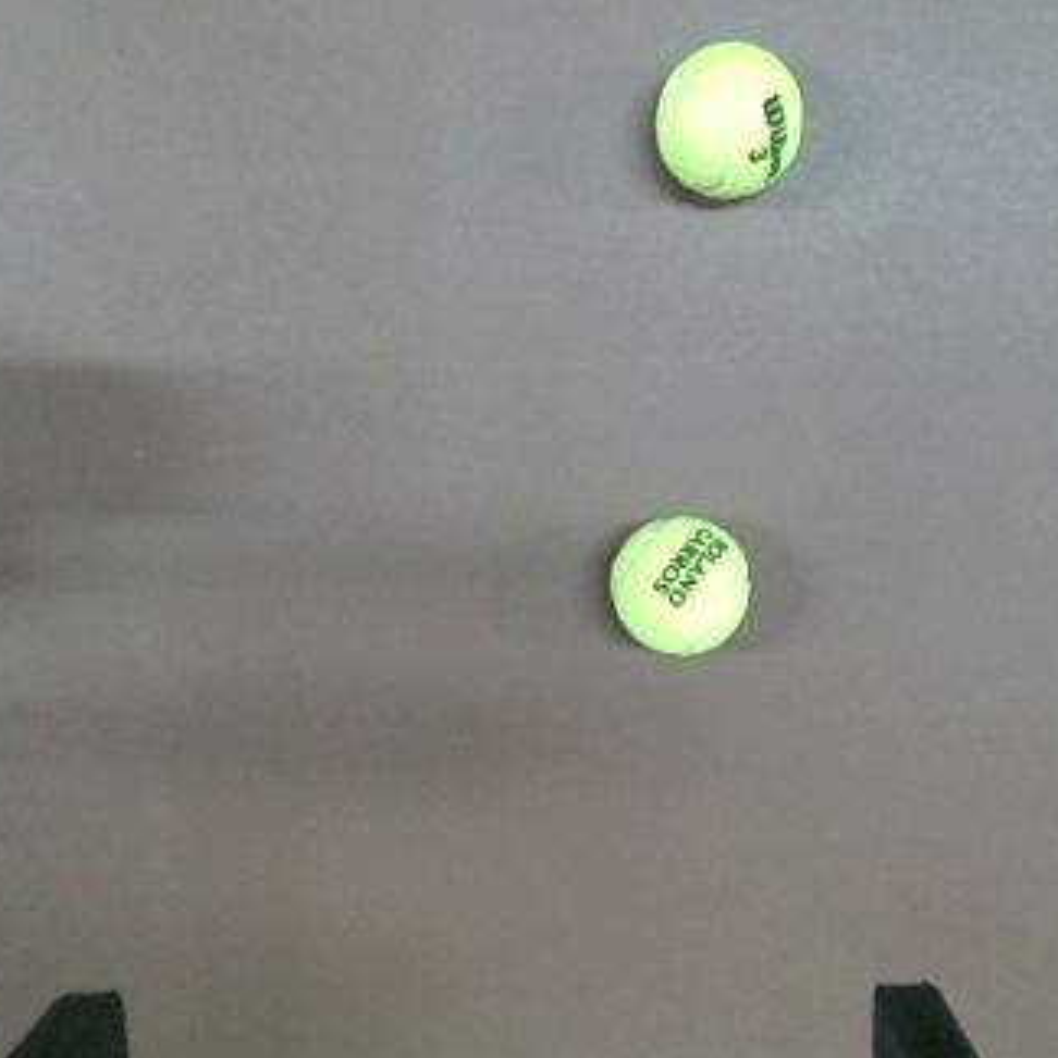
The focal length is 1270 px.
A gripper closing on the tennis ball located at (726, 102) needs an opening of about 65mm.
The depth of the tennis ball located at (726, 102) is 558mm.
